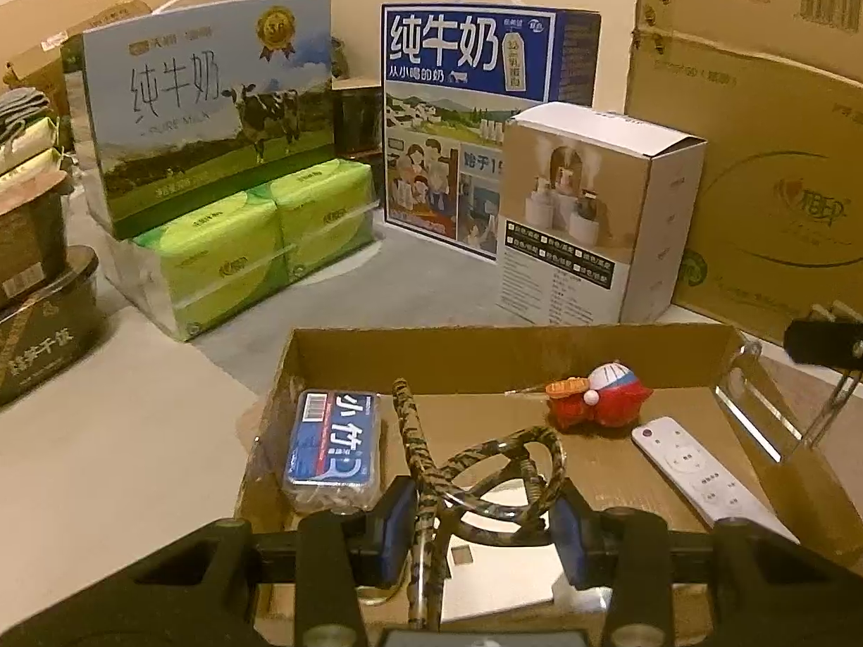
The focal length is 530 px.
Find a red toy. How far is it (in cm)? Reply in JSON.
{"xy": [610, 398], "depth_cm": 34.9}
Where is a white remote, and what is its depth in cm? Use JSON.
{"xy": [716, 493], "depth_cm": 30.9}
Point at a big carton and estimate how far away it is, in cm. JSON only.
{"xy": [461, 67], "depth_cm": 47.1}
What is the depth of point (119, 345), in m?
0.42
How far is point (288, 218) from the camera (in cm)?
47.5
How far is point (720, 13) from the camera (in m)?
0.35
